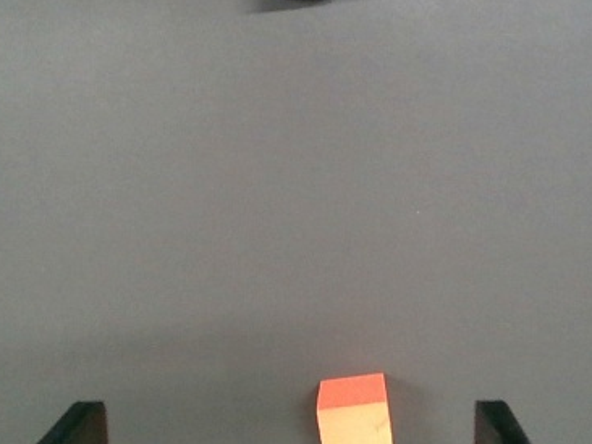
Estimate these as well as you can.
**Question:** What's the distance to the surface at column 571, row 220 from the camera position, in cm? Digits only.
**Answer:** 55.0

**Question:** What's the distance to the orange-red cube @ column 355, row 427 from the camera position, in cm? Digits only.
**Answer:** 54.2

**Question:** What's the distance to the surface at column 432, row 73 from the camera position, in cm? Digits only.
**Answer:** 54.0

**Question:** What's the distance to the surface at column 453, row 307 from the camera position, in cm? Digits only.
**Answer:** 57.4

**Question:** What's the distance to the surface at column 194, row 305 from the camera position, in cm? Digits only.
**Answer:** 59.8

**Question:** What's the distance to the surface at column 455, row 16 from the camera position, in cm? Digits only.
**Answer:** 53.0

